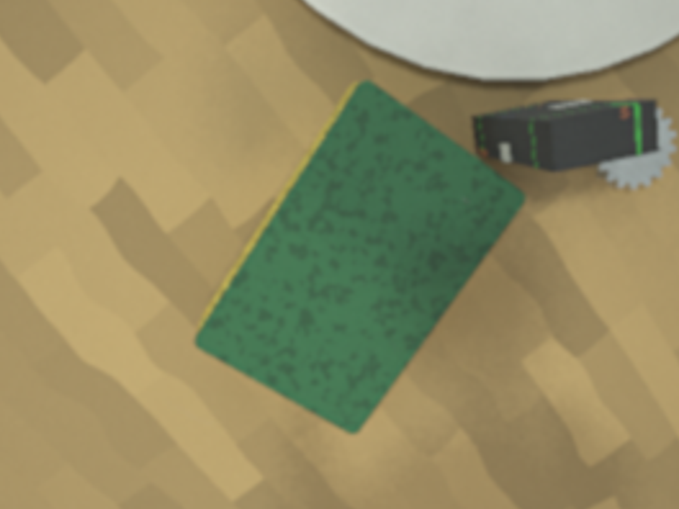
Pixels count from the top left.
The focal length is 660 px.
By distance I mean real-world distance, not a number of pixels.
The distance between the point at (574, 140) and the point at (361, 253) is 8.5 centimeters.
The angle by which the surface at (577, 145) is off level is 0 deg.
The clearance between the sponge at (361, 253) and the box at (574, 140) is 0.4 centimeters.
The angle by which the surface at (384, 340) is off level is 0 deg.
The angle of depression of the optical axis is 76 deg.
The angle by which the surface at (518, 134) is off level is 90 deg.
